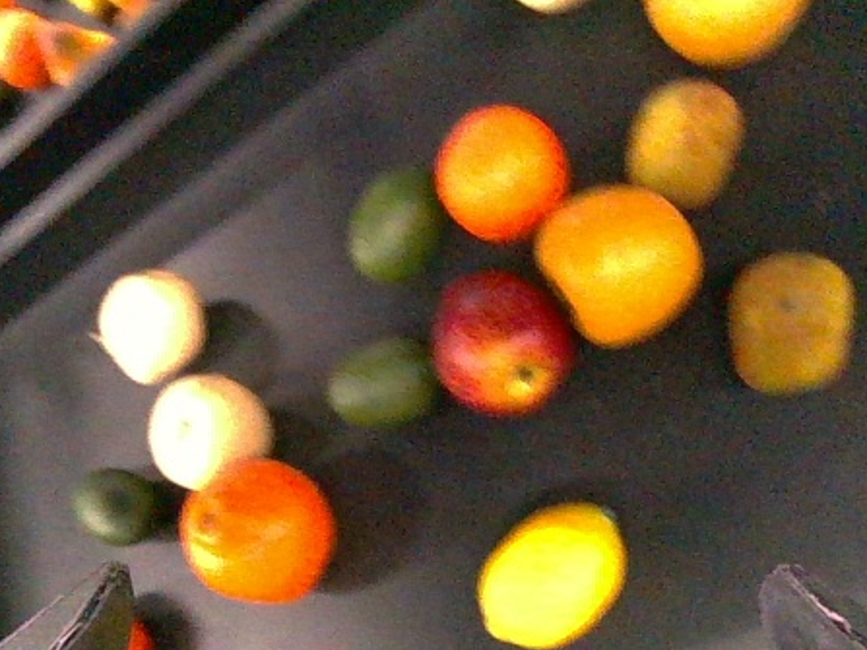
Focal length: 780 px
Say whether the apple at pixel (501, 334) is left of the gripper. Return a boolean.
false

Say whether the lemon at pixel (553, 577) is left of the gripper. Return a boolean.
false

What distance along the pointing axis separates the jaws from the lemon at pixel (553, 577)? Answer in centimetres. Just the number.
22.3

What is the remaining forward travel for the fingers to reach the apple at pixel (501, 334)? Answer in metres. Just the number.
0.316

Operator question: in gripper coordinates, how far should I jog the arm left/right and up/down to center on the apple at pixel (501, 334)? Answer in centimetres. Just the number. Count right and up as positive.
5.8, -10.2

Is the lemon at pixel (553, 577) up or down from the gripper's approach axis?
down

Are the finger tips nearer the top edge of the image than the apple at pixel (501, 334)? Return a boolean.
false

